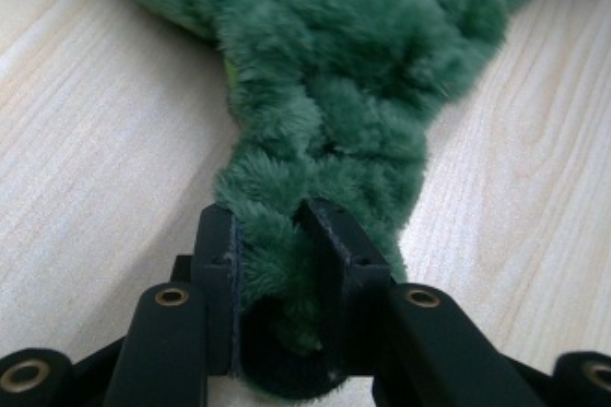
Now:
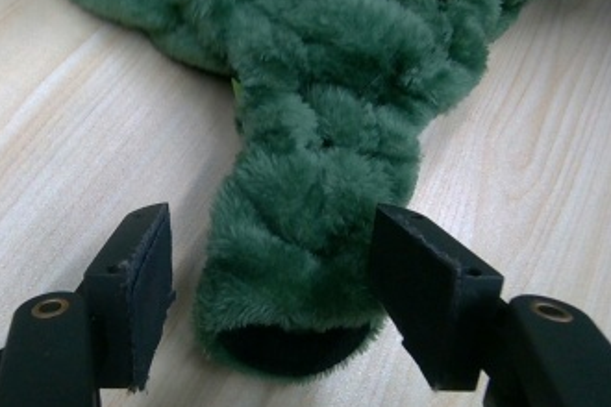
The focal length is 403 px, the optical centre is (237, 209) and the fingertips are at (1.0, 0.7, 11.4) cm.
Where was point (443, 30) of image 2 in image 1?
out of view
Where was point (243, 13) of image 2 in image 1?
out of view
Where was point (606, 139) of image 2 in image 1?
out of view
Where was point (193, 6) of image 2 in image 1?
out of view
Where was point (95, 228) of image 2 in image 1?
[66, 219]
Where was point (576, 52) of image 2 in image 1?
[591, 14]
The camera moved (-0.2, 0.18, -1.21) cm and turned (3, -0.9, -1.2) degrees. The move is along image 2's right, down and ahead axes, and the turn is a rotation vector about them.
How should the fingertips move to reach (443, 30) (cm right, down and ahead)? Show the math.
Match in image 1: out of view, so can't triangulate
Depth by eye ≈ 12.3 cm
Right of the camera = (x - centre x) · depth / focal length = (443 - 237) · 12.3 / 403 = 6.3 cm
Down from the camera = (y - centre y) · depth / focal length = (30 - 209) · 12.3 / 403 = -5.5 cm
Offset = (right, down, depth) - fingertips = (6.3, -5.5, 12.3) - (1.0, 0.7, 11.4) = (5.3, -6.2, 0.9) cm
Between the fingers? no
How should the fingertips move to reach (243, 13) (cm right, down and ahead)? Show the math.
Match in image 1: out of view, so can't triangulate
Depth by eye ≈ 12.3 cm
Right of the camera = (x - centre x) · depth / focal length = (243 - 237) · 12.3 / 403 = 0.2 cm
Down from the camera = (y - centre y) · depth / focal length = (13 - 209) · 12.3 / 403 = -6.0 cm
Offset = (right, down, depth) - fingertips = (0.2, -6.0, 12.3) - (1.0, 0.7, 11.4) = (-0.8, -6.7, 0.9) cm
Between the fingers? no
